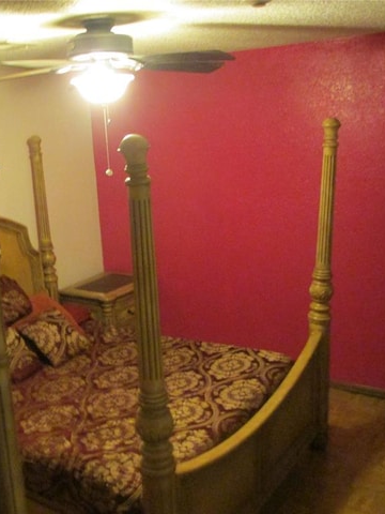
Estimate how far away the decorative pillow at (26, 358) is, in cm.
311.3
